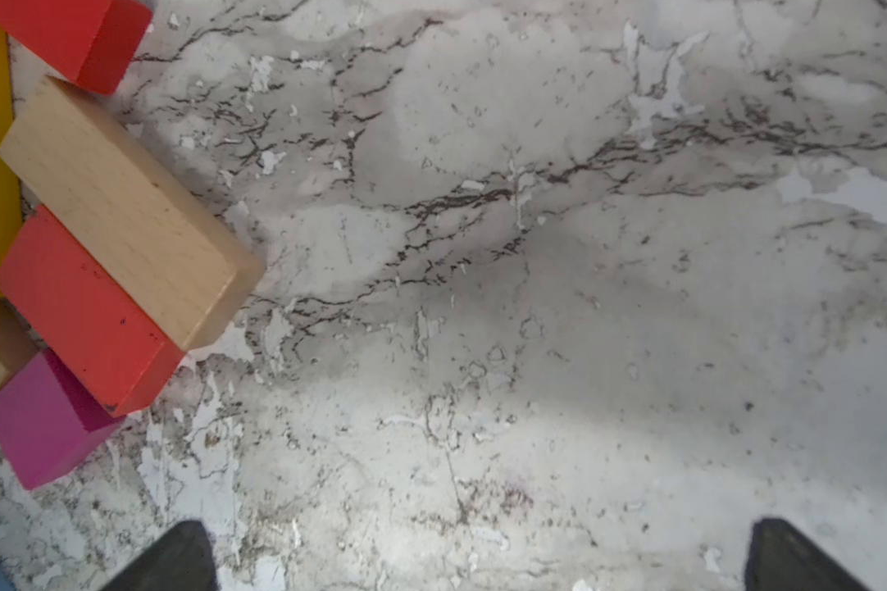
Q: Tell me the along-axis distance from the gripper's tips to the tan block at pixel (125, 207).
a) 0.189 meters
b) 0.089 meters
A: b)
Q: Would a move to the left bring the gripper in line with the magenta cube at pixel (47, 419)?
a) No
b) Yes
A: b)
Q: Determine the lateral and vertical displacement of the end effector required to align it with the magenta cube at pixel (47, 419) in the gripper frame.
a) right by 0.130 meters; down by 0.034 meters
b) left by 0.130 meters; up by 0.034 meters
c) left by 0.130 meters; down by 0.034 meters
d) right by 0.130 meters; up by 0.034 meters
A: c)
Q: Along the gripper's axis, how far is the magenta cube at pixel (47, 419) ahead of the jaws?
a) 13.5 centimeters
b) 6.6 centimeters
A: b)
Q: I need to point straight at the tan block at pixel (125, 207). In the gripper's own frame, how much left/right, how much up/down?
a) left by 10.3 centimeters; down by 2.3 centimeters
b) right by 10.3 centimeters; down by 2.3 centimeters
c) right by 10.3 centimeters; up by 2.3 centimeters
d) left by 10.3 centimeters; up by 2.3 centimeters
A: d)
